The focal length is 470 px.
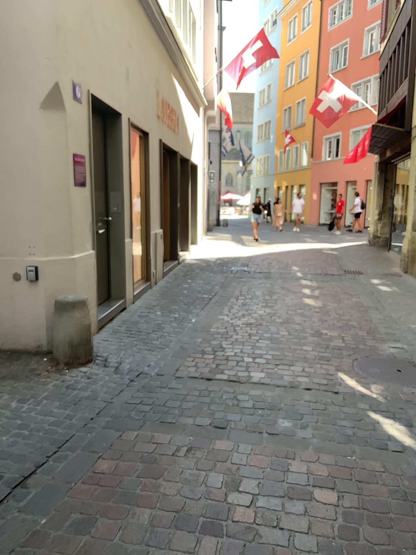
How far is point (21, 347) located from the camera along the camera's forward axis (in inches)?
161

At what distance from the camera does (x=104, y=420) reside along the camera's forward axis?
2891 millimetres

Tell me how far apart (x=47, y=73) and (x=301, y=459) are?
3.43 meters

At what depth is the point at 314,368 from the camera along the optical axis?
3850mm

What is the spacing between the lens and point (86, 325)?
3.84 meters

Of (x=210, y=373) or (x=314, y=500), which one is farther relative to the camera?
(x=210, y=373)

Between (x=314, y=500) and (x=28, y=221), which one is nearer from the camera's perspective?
(x=314, y=500)

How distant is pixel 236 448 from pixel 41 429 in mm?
1162

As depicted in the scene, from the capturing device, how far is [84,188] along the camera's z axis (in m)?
4.43

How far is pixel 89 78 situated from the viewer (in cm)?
455

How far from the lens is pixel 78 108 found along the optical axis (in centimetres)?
417

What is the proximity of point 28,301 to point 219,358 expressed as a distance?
172 cm

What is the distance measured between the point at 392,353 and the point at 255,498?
264cm

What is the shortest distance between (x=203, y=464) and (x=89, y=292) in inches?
98.1

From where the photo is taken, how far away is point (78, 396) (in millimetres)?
3227

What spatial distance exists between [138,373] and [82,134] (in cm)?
224

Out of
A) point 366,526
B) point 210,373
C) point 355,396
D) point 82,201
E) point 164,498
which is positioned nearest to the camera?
point 366,526

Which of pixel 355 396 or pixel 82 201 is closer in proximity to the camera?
pixel 355 396

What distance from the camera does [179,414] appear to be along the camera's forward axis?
3.00 metres

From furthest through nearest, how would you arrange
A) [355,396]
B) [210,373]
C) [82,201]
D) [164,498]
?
1. [82,201]
2. [210,373]
3. [355,396]
4. [164,498]

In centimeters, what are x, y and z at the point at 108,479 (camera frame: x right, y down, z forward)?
(-49, 99, 227)

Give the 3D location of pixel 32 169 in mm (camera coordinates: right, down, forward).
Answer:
(-1451, -878, 3836)

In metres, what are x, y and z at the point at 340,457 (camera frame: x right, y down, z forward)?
(0.70, 0.97, 2.50)
